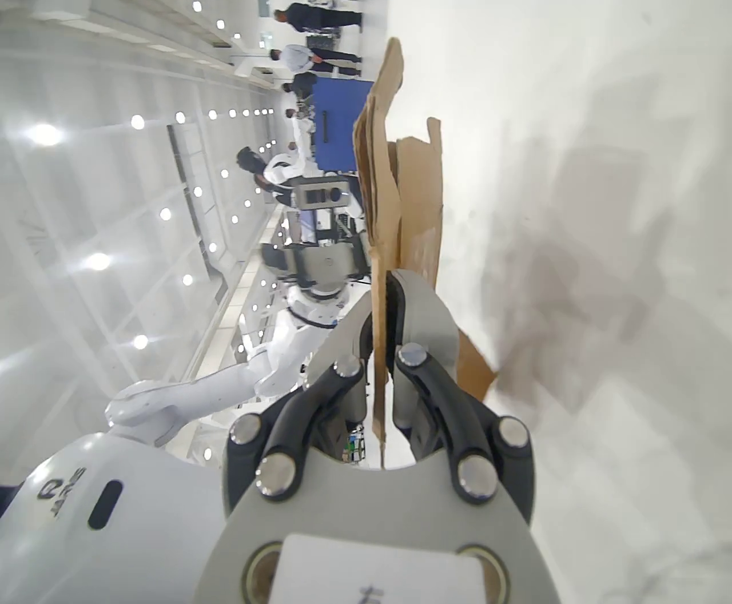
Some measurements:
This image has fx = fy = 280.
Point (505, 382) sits 0.215 m from the camera.
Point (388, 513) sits 0.051 m from the camera.
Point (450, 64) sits 0.287 m from the camera.
